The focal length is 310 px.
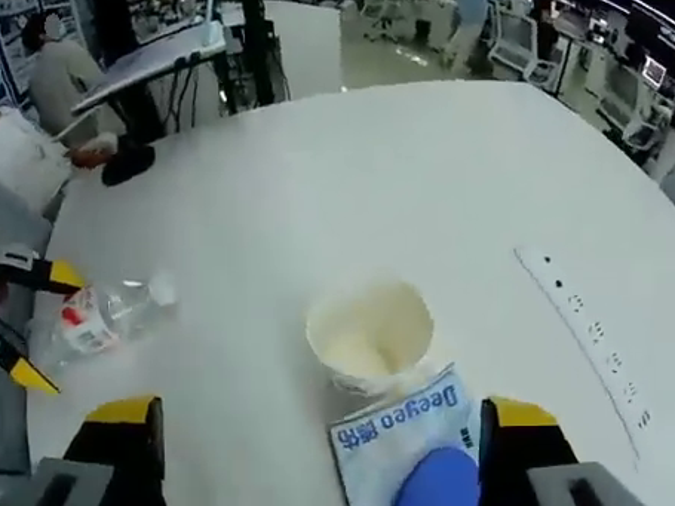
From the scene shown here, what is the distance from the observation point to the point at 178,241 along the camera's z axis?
1.046ft

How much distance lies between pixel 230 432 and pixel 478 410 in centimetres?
18.6

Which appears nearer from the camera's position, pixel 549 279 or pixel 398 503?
pixel 398 503

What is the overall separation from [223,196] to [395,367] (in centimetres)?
27.8

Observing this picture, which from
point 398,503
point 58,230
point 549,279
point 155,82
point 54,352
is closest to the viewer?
point 398,503

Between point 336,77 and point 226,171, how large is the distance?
6.104ft

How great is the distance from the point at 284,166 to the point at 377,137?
0.496 feet

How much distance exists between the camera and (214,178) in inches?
15.25

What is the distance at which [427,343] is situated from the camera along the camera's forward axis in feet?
0.54

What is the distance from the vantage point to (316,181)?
1.236ft

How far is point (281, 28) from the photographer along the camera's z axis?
5.005 ft

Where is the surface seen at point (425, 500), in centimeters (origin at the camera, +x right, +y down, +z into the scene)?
(6.2, 16.4, 15.4)

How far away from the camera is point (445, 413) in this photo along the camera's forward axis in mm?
195

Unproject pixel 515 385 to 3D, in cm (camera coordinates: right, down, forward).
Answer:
(15.3, 11.0, 21.8)

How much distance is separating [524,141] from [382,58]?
3274 millimetres

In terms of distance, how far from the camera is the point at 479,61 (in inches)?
110.92

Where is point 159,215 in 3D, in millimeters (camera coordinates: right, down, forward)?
(-222, -48, 346)

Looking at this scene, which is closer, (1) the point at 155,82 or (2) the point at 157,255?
(2) the point at 157,255

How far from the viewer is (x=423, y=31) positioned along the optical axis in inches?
140.68

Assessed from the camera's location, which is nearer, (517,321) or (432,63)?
(517,321)

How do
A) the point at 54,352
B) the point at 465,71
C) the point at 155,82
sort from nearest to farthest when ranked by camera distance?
the point at 54,352
the point at 155,82
the point at 465,71

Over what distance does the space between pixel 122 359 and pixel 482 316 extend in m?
0.34

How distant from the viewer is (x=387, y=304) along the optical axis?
0.20m
